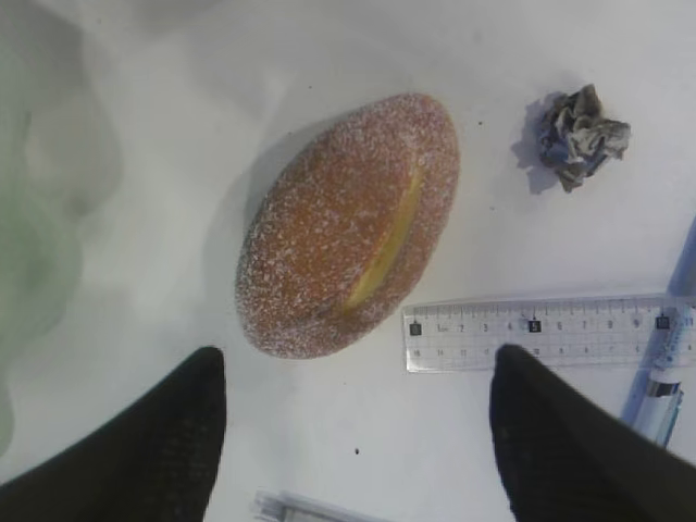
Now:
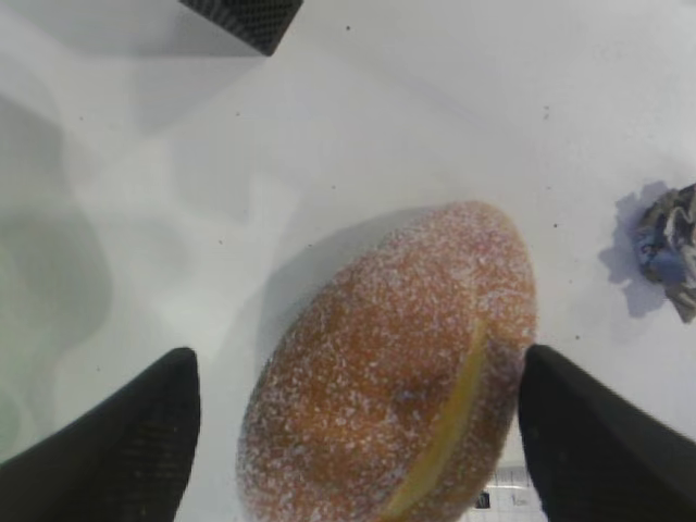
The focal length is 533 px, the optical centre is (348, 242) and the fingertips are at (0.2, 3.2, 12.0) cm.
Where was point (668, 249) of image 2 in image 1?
[559, 140]
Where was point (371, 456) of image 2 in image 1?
[338, 255]
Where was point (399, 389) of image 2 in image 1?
[360, 209]
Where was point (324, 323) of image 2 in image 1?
[307, 165]
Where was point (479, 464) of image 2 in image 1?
[411, 262]
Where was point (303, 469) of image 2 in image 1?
[291, 265]
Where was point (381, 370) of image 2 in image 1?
[348, 195]
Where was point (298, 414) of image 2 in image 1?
[288, 226]
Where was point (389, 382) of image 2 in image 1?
[353, 203]
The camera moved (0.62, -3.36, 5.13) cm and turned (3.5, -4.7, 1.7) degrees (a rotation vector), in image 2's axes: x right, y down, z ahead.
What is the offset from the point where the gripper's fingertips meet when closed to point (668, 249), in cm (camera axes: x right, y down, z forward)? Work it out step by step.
Same point in image 1: (559, 140)
Lens distortion: small
With the camera's turn undone = (559, 140) rotated by (-3.5, 4.7, -1.7) degrees = (606, 163)
Shift in y = 163 − 249 = -86 px
Pixels from centre = 163 − 242 = -79 px
Depth = (focal length × move down − pixels from centre × move ahead) ÷ shift = (533 × (-3.36) − (-79) × 5.13) ÷ (-86) = (-1790.88 − (-405.27)) ÷ (-86) = -1385.61 ÷ (-86) = 16.1 cm
Right of the camera = (x − centre x) × depth ÷ focal length = (668 − 348) × 16.1 ÷ 533 = 9.7 cm
Down from the camera = (y − centre y) × depth ÷ focal length = (249 − 242) × 16.1 ÷ 533 = 0.2 cm
Offset = (right, down, depth) − fingertips = (9.7, 0.2, 16.1) − (0.2, 3.2, 12.0) = (9.5, -3.0, 4.1) cm
Would the fingertips close on that exact spot? no
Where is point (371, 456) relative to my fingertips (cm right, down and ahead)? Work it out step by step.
Same point in image 1: (338, 255)
Lens distortion: small
With the camera's turn undone = (338, 255) rotated by (-3.5, 4.7, -1.7) degrees = (383, 287)
Shift in y = 287 − 456 = -169 px
Pixels from centre = 287 − 242 = 45 px
Depth = (focal length × move down − pixels from centre × move ahead) ÷ shift = (533 × (-3.36) − 45 × 5.13) ÷ (-169) = (-1790.88 − 230.85) ÷ (-169) = -2021.73 ÷ (-169) = 12.0 cm
Right of the camera = (x − centre x) × depth ÷ focal length = (371 − 348) × 12.0 ÷ 533 = 0.5 cm
Down from the camera = (y − centre y) × depth ÷ focal length = (456 − 242) × 12.0 ÷ 533 = 4.8 cm
Offset = (right, down, depth) − fingertips = (0.5, 4.8, 12.0) − (0.2, 3.2, 12.0) = (0.3, 1.6, 0.0) cm
Would the fingertips close on that exact spot? maybe
